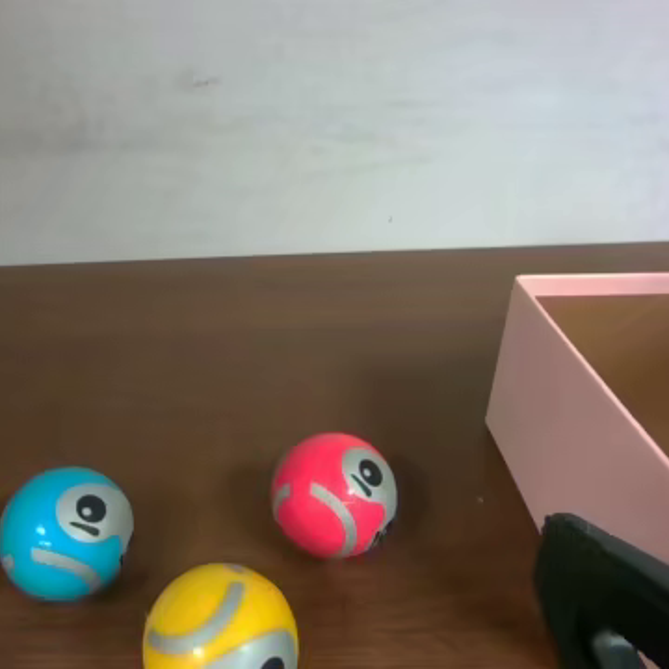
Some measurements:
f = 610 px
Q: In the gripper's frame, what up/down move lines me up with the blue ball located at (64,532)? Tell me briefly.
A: Move the gripper 0.111 meters down.
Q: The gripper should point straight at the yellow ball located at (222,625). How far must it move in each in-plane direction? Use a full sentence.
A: Centering the claw on the yellow ball located at (222,625) means moving it 0.011 meters left and 0.109 meters down.
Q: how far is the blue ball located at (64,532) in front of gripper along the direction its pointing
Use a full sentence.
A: The approach-axis offset between the TCP and the blue ball located at (64,532) is 0.117 meters.
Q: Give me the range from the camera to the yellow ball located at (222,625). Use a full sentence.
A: Along the camera's viewing axis, the yellow ball located at (222,625) is 0.208 meters out.
